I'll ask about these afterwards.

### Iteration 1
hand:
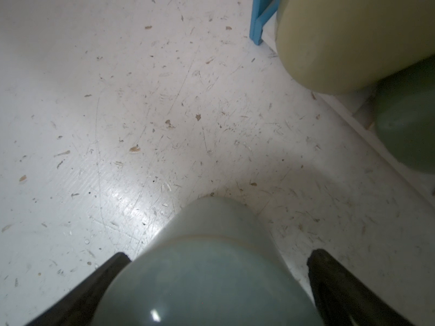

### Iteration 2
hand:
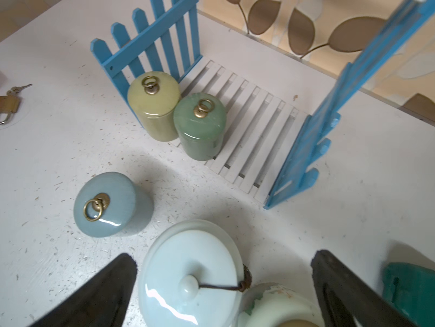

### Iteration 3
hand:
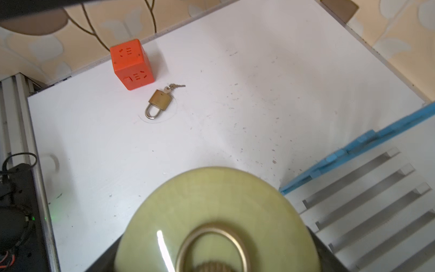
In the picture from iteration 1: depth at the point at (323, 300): 3 inches

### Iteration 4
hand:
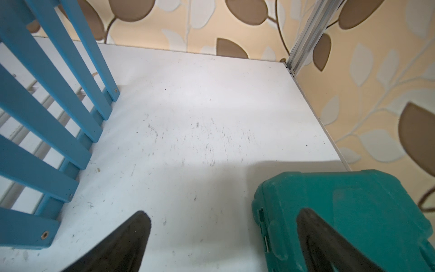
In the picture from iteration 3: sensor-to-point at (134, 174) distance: 13 inches
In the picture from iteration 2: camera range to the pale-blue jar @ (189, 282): 8 inches
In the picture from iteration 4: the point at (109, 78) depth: 9 inches
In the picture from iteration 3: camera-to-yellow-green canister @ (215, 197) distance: 3 inches
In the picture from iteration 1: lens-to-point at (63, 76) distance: 6 inches
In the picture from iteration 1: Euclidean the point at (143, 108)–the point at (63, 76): 3 inches
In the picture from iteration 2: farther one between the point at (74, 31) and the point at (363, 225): the point at (74, 31)
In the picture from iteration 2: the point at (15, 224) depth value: 12 inches
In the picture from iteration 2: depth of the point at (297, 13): 16 inches
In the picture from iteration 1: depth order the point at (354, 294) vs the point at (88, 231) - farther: the point at (88, 231)
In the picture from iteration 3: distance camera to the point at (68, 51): 16 inches
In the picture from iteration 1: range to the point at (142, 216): 6 inches
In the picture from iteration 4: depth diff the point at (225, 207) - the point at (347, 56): -5 inches
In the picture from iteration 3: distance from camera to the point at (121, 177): 13 inches
